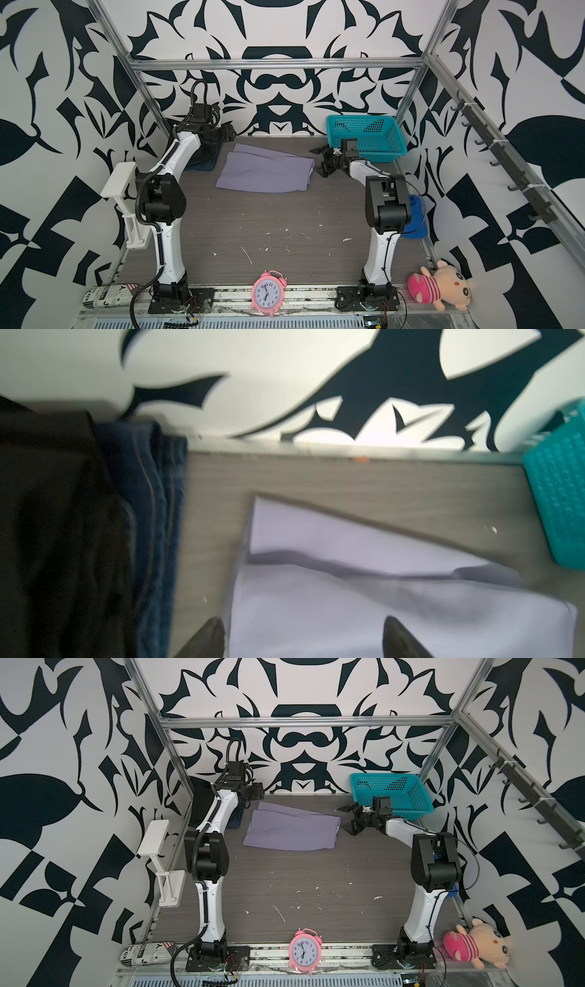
Q1. Side offset from my fingertips to the black skirt at pixel (40, 538)?
A1. 0.166 m left

Q2. Along the approach direction, how far is the black skirt at pixel (40, 538) past the fingertips?
A2. 0.058 m

